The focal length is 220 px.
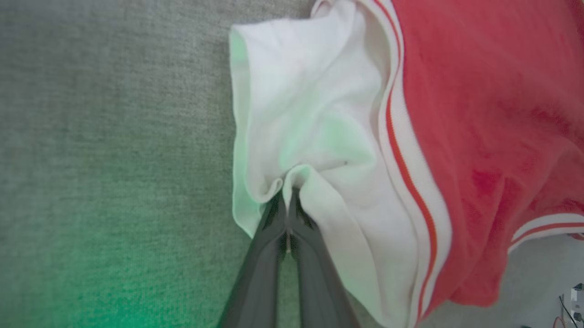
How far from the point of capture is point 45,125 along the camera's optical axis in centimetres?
7.0

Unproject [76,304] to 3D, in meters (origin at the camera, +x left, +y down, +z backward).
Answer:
(0.073, 0.050, -0.071)

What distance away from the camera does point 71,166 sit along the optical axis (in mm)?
72

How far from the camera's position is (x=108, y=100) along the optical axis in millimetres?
74

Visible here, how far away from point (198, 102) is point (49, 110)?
1.88 inches

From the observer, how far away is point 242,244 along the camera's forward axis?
0.280 feet

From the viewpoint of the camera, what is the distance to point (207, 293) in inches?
3.29

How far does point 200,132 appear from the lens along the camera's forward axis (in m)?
0.082

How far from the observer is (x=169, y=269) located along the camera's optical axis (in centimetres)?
8.0

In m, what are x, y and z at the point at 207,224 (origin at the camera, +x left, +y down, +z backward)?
(0.031, 0.025, -0.083)

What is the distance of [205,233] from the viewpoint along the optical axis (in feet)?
0.271

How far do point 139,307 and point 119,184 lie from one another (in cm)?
4.5

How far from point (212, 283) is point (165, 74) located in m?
0.079

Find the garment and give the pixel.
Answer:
[478, 114]
